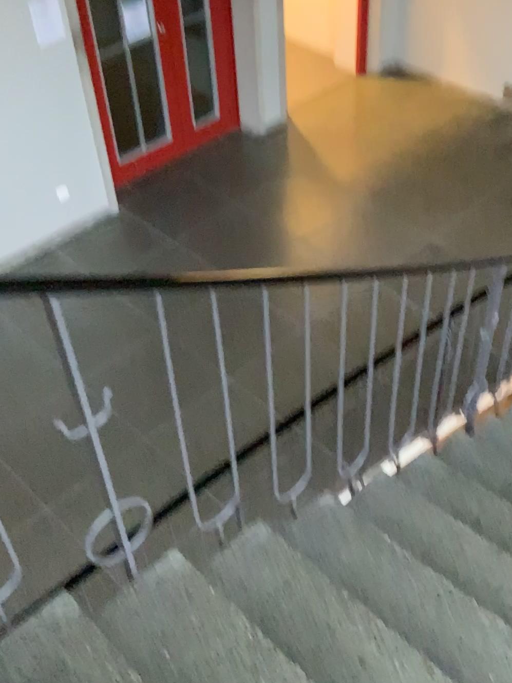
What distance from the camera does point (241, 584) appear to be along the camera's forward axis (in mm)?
2173

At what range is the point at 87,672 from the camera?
5.49 feet

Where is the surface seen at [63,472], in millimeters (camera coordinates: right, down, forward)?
(-1085, 740, 4656)

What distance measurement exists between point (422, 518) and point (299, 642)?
33.5 inches

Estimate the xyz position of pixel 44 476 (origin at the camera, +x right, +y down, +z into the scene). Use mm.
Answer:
(-1179, 752, 4600)

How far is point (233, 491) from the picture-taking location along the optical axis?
226cm

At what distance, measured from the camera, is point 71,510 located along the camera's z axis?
4.48m

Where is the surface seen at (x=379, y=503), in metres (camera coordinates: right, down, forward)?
(0.42, 0.55, 2.77)

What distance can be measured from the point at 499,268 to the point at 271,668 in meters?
1.93

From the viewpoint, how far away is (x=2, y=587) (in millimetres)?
4144

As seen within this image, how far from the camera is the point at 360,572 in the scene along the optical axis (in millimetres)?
2359

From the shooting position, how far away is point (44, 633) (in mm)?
1746

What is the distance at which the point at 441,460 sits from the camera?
124 inches

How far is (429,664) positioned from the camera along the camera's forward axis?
2.08m
